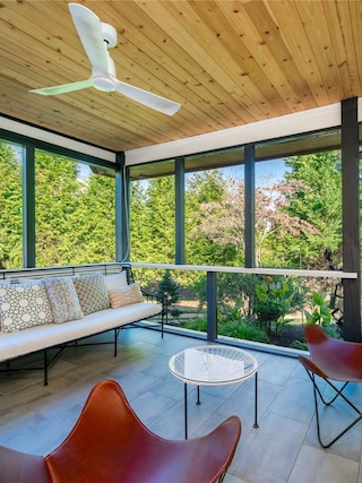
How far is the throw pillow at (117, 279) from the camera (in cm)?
405.9
